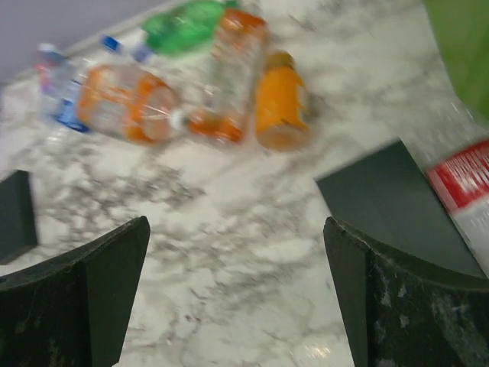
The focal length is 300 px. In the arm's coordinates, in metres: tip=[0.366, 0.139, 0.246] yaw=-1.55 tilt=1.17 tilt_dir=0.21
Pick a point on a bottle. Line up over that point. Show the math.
Bottle: pixel (283, 129)
Where the gripper would land: (324, 247)
Error right in the image ≈ -0.022 m
Error up in the image ≈ 0.126 m
Image right, in the arm's axes = (cos(yaw), sin(yaw)) = (cos(-1.55), sin(-1.55)) = (0.021, -1.000)
Image up, in the arm's axes = (-sin(yaw), cos(yaw)) = (1.000, 0.021)
Move = error right × image right + error up × image up = -0.022 × (0.021, -1.000) + 0.126 × (1.000, 0.021) = (0.126, 0.025) m
Goal = tip + move = (0.366, 0.139) + (0.126, 0.025) = (0.492, 0.164) m
Length of the move = √(0.126² + 0.025²) = 0.128 m
Already lined up (within 0.02 m)? 0.128 ≥ 0.02, so no
